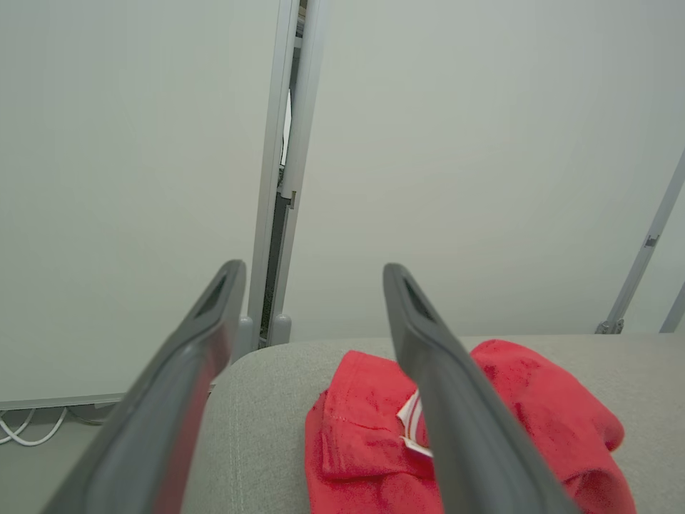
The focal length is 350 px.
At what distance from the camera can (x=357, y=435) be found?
24.5 centimetres

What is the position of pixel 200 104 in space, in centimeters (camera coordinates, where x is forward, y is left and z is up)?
(51.6, 21.8, 23.4)

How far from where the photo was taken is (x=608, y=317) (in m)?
1.16

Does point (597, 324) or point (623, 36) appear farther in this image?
point (597, 324)

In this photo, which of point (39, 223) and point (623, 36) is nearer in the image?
point (39, 223)

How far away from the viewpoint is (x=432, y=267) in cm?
81.0

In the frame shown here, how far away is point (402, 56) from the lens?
60.1cm

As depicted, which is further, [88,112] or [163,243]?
[163,243]

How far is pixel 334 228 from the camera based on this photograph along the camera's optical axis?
684 millimetres

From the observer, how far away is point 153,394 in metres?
0.07

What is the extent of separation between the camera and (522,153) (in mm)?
773

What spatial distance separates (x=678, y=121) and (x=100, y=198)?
134.0 cm

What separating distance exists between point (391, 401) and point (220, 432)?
178mm

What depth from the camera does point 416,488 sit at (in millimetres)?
212

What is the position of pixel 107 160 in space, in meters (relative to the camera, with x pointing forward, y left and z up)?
(0.494, 0.354, 0.145)

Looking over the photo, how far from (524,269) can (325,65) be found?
703 millimetres

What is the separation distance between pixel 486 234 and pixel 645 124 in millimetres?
500

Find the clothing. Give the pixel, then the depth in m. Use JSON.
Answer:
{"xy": [363, 428], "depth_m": 0.252}
